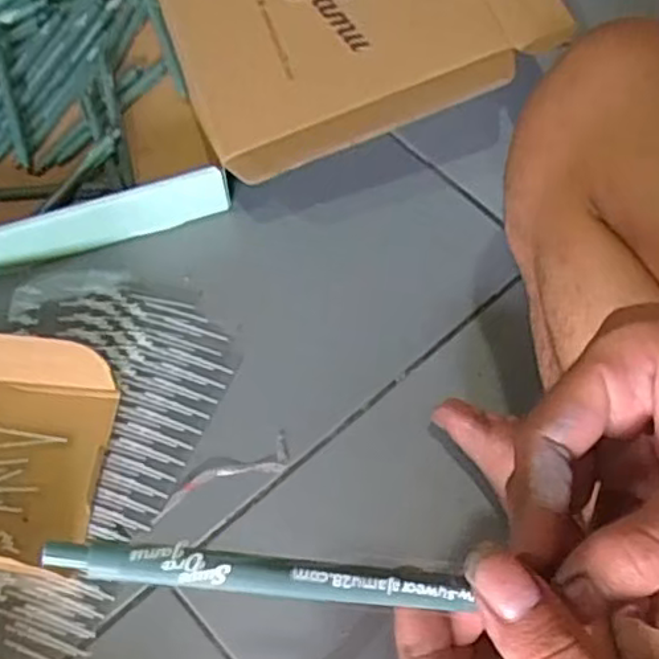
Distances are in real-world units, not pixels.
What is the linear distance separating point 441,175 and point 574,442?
0.529m

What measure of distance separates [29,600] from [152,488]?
4.70 inches

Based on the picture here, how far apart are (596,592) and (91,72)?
0.714 metres

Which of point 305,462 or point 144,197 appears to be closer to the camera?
point 305,462

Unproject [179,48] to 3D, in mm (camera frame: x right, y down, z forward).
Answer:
(-133, -242, 782)

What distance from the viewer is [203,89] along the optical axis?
74.0cm

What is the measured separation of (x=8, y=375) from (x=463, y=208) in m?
0.403

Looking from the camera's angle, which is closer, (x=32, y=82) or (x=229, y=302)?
(x=229, y=302)

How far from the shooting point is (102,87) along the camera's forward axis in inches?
30.20

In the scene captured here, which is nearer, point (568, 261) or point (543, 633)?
point (543, 633)

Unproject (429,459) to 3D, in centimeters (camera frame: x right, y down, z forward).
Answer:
(7.9, 10.4, 61.0)

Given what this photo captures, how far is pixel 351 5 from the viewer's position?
0.731 metres

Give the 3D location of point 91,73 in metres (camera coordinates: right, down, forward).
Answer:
(-0.212, -0.220, 0.780)

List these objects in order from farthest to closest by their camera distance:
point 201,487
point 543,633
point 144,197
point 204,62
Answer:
point 204,62
point 144,197
point 201,487
point 543,633

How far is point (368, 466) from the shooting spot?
1.989 feet

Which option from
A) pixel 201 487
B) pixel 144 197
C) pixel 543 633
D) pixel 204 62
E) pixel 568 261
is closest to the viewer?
pixel 543 633

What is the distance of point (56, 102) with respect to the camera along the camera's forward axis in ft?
2.515

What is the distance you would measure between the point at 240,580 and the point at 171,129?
0.622 metres

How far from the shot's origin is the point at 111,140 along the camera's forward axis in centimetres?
73.8

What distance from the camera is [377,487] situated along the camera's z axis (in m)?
0.602

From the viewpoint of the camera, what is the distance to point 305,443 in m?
0.612

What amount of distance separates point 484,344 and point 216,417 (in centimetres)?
22.2

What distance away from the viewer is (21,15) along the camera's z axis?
0.806 m
